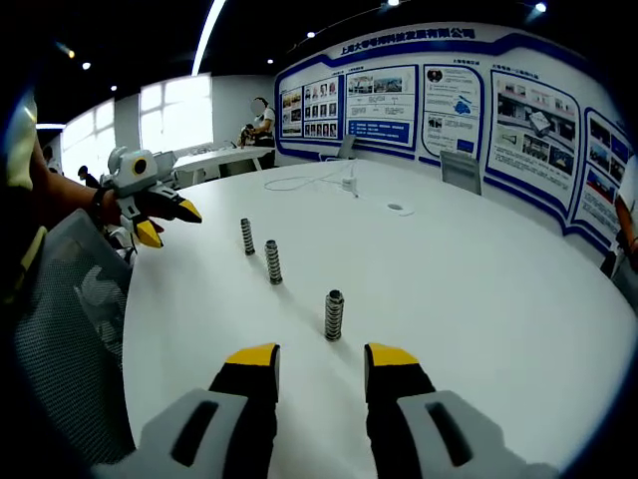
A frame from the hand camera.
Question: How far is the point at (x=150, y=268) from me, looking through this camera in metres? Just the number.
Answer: 0.28

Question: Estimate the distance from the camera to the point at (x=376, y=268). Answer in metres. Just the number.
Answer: 0.29

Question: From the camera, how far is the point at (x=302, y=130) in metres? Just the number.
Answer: 3.57

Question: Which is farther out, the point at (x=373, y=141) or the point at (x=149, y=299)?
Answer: point at (x=373, y=141)

